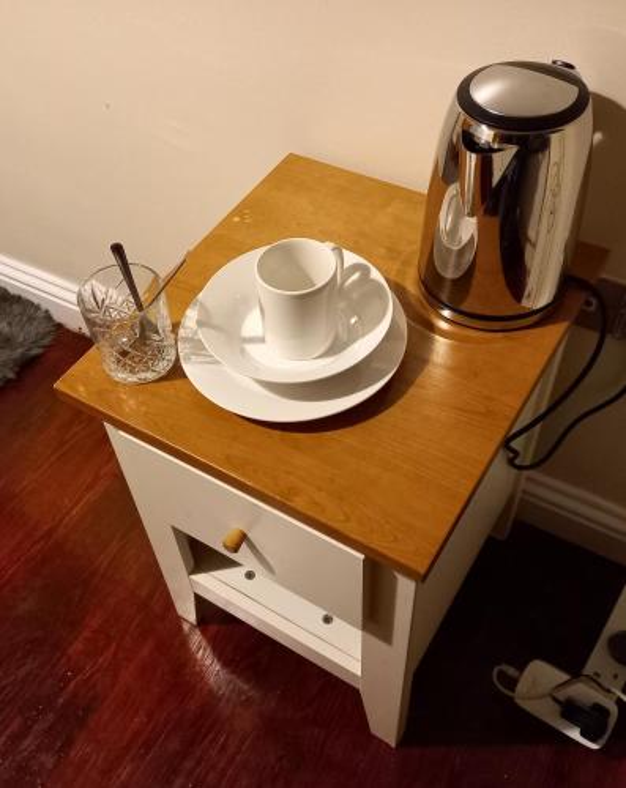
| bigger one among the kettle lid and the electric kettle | the electric kettle |
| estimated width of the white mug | 6.9 cm |
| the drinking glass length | 10.9 cm |
